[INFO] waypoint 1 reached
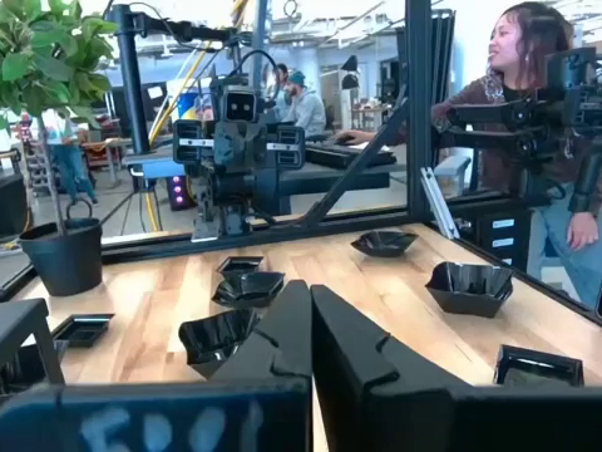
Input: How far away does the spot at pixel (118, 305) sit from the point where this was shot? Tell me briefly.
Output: Around 0.439 meters.
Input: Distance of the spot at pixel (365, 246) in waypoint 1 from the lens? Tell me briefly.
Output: Maybe 0.527 meters.
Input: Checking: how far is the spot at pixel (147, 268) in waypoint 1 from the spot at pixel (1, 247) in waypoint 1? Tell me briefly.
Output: It's about 3.068 meters.
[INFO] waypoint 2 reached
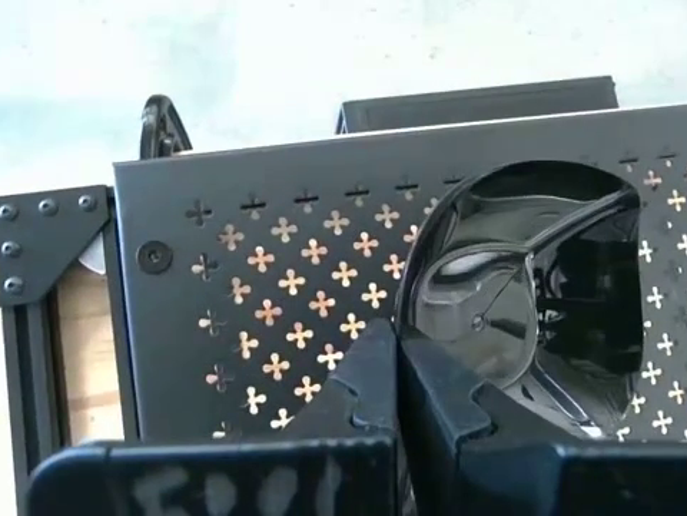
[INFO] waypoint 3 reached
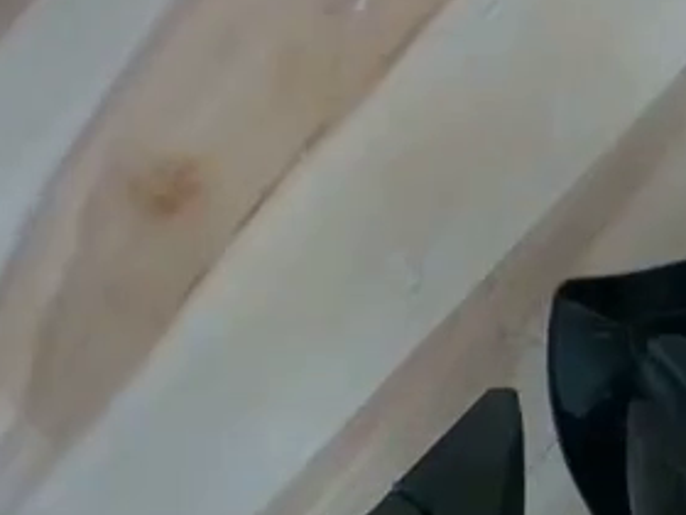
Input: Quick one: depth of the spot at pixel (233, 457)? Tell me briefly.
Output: Around 0.196 meters.
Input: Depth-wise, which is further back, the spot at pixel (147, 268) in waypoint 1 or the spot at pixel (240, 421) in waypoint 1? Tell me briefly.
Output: That's the spot at pixel (147, 268) in waypoint 1.
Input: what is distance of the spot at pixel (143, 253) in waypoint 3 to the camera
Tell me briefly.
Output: 0.190 meters, roughly.
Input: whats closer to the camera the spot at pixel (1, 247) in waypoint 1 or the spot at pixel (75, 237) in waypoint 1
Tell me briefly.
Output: Looks like the spot at pixel (75, 237) in waypoint 1.
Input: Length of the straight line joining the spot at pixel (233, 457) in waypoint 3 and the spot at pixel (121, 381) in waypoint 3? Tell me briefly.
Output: They're about 0.032 meters apart.
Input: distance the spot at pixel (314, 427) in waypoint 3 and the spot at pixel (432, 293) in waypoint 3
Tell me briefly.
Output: Estimated: 0.043 meters.
